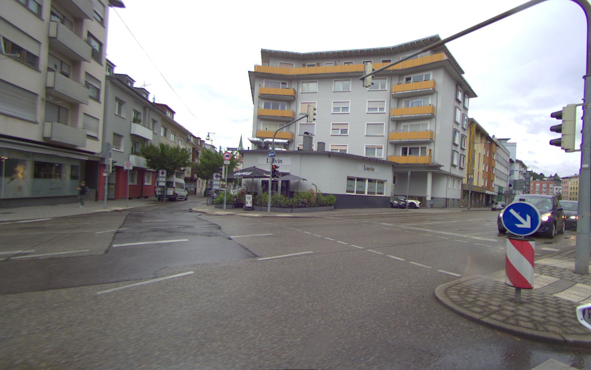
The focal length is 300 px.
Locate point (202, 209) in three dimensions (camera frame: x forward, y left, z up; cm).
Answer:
(2113, 664, -148)

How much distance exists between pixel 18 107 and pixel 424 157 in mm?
34635

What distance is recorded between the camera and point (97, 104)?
2367cm

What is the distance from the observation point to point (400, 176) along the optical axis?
41445 millimetres

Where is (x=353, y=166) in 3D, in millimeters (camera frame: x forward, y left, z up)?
(25180, -4670, 1696)

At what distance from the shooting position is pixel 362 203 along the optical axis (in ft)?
85.6

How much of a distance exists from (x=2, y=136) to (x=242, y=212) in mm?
13136

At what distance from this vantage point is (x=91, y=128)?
23172 mm

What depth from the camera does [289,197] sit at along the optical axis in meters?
21.1

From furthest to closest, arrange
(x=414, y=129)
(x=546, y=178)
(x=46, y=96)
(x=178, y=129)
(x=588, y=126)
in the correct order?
(x=178, y=129)
(x=414, y=129)
(x=46, y=96)
(x=588, y=126)
(x=546, y=178)

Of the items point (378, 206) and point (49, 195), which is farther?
point (378, 206)

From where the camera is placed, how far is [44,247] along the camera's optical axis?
696 centimetres

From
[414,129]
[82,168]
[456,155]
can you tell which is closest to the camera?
[82,168]

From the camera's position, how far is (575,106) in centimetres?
586

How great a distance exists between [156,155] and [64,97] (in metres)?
9.90

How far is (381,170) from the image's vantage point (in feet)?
90.6

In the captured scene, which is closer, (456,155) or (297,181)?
(297,181)

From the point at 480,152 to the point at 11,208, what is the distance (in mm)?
61992

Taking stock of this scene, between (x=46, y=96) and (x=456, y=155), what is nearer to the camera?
(x=46, y=96)

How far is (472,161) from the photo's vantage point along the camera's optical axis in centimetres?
5180

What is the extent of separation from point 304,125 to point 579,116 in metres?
36.5

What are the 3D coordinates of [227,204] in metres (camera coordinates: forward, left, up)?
(23.50, 5.43, -1.32)

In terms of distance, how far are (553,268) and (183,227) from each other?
1080 cm
